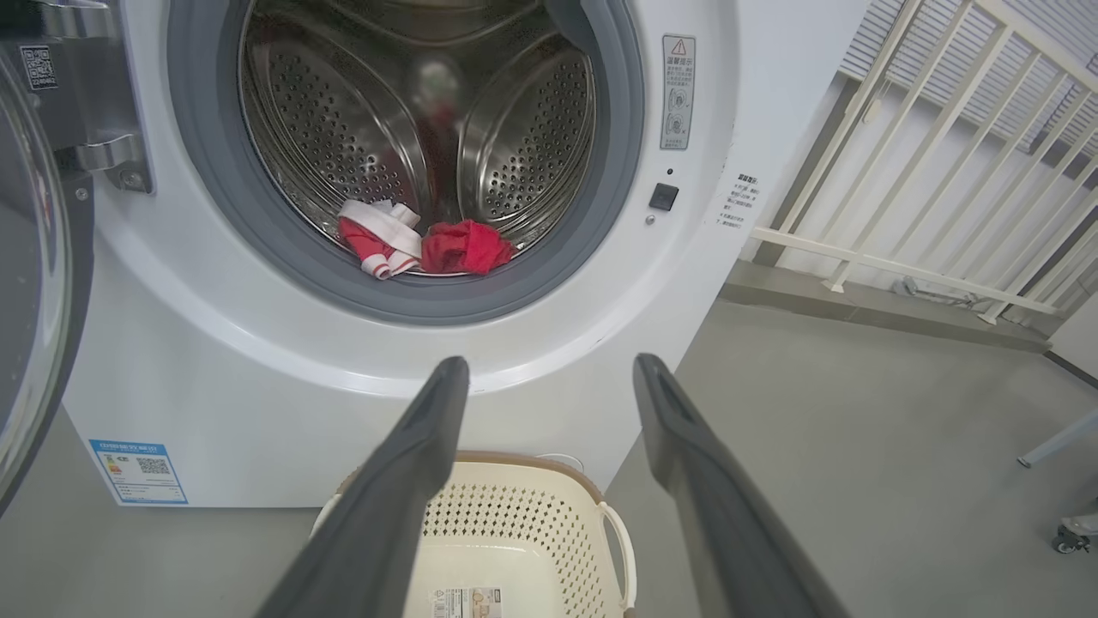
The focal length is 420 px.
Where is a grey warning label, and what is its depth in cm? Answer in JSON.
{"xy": [676, 91], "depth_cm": 31.8}
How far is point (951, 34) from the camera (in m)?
1.03
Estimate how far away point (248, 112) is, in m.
0.31
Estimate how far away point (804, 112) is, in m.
0.33
